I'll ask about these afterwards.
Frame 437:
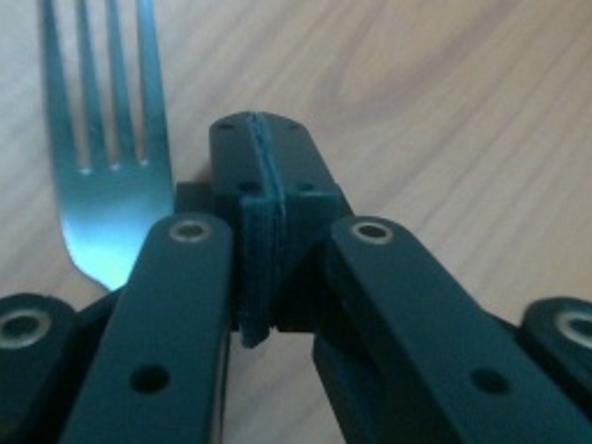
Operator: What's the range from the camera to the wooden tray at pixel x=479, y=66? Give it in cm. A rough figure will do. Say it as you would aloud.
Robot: fourteen centimetres
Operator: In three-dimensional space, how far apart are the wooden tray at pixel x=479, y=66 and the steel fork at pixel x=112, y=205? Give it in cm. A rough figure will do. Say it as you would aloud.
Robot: eleven centimetres
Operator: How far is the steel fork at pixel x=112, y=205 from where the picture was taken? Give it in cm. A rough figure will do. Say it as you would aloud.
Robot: ten centimetres
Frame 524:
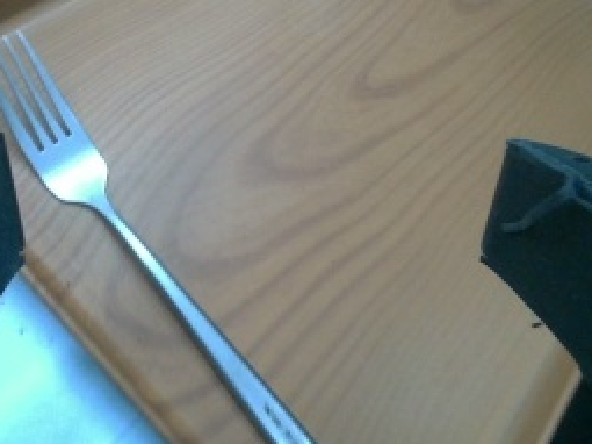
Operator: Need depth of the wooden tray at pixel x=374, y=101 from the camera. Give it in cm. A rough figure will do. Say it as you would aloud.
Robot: twenty-five centimetres
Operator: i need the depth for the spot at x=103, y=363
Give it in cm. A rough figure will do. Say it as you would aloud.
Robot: fifteen centimetres
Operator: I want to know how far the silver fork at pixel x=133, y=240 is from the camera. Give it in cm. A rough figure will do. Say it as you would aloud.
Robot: seventeen centimetres
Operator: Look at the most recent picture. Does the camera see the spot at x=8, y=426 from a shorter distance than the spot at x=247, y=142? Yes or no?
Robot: yes
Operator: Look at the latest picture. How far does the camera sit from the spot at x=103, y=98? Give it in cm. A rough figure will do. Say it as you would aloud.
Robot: nineteen centimetres
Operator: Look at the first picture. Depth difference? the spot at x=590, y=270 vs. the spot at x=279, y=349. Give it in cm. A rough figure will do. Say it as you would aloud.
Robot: four centimetres
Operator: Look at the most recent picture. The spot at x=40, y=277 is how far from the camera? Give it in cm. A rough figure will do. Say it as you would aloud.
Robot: sixteen centimetres
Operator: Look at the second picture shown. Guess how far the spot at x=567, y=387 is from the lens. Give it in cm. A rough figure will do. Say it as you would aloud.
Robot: twenty-two centimetres
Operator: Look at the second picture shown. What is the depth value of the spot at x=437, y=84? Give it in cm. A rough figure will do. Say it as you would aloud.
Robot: twenty-seven centimetres
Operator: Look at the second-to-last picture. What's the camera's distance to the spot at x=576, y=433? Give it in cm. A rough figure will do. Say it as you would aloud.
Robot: five centimetres
